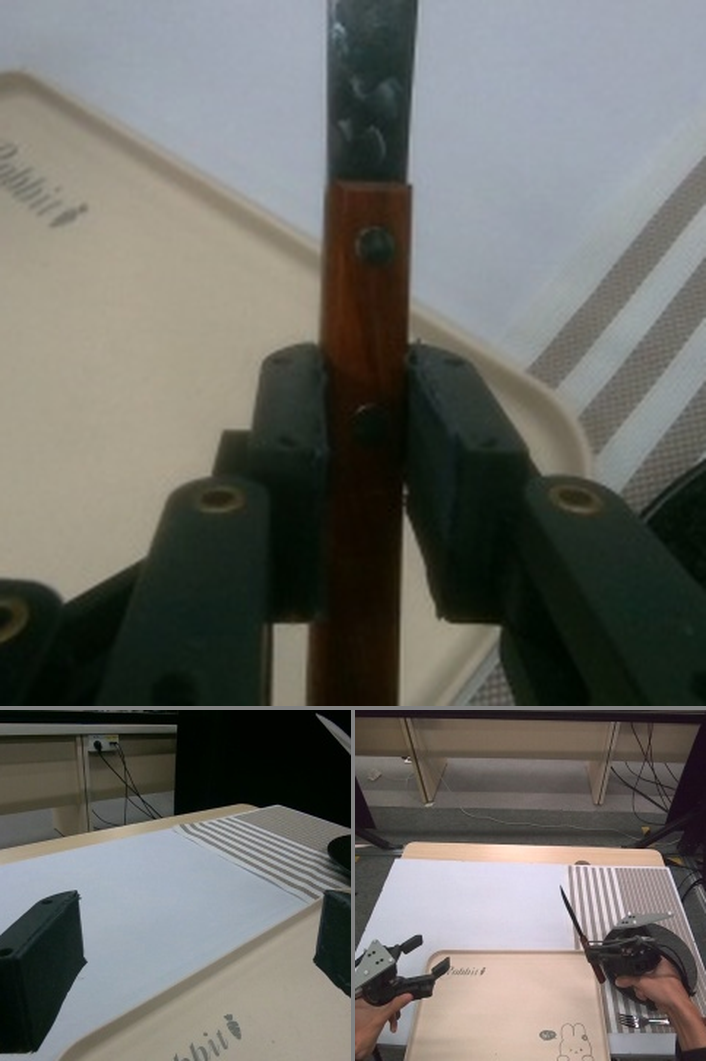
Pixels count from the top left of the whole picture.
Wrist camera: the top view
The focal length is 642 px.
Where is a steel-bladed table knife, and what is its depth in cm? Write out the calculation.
Location: (366, 295)
Edge pixels: (321, 351), (403, 354)
Apparent size = √((403 − 321)² + (354 − 351)²) = 82 px
True size ≈ 1.1 cm
Depth = focal length × true size ÷ apparent size = 642 × 1.1 ÷ 82 = 8.6 cm
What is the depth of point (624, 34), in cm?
28.5
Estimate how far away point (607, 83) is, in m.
0.272
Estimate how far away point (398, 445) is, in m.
0.087
